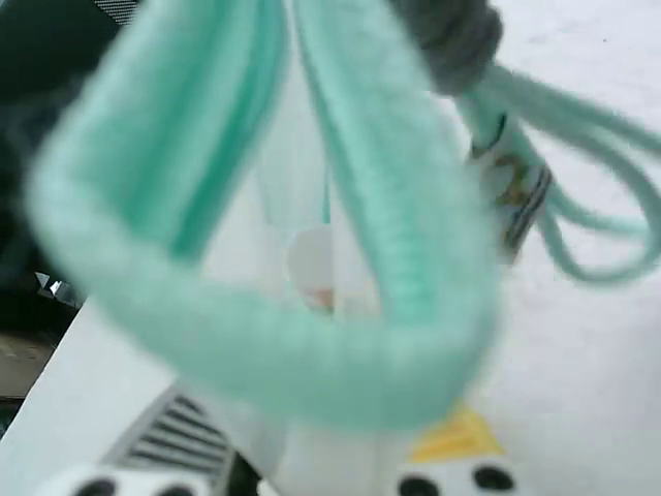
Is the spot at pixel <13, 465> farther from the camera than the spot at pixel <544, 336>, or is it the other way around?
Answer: spot at pixel <13, 465>
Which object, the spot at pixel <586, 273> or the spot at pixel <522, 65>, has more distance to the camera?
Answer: spot at pixel <522, 65>
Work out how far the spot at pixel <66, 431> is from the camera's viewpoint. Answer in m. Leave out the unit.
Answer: 0.441
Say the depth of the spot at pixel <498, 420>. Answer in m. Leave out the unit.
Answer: 0.239
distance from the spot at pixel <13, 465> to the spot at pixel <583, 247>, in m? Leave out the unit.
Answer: 0.550
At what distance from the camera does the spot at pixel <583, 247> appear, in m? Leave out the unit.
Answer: 0.249
